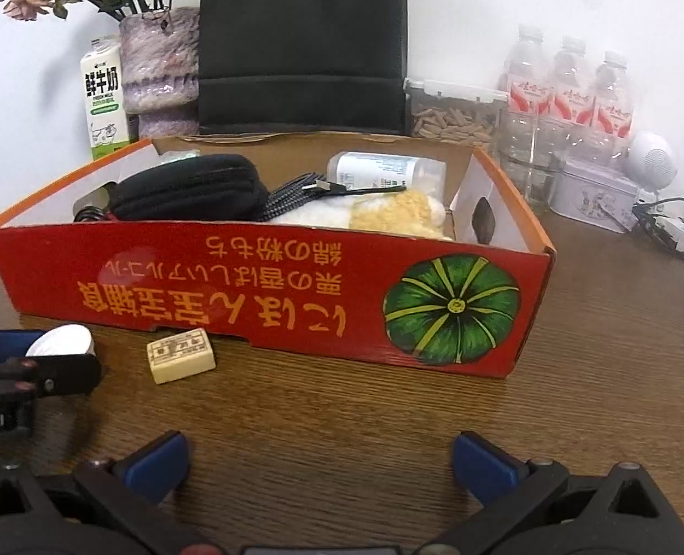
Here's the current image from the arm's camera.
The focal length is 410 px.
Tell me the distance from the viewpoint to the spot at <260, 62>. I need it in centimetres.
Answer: Roughly 44.4 cm from the viewpoint.
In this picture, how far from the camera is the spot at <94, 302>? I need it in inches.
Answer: 8.1 in, roughly.
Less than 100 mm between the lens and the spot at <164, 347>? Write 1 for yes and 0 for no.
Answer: 0
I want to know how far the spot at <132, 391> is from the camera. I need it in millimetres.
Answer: Around 174 mm.
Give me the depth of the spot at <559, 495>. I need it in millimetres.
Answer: The camera is 72 mm from the spot at <559, 495>.
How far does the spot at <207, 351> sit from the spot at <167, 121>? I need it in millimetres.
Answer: approx 453 mm
